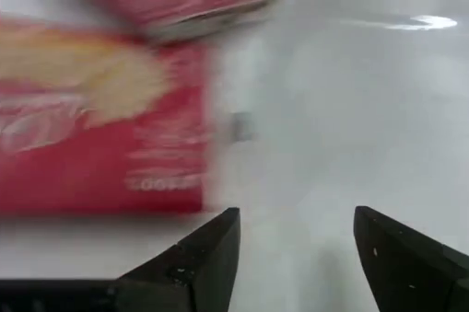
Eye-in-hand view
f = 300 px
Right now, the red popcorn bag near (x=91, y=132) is 8 centimeters from the gripper tips.
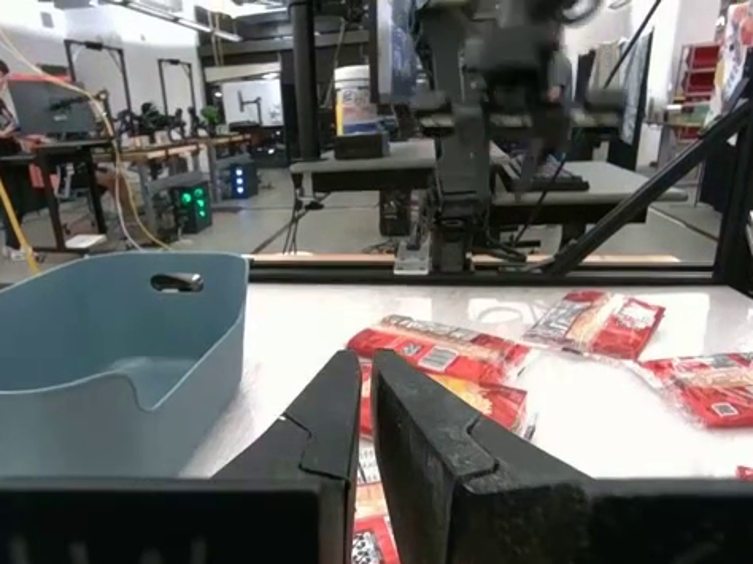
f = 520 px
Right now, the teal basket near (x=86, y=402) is 21 centimeters from the gripper tips.
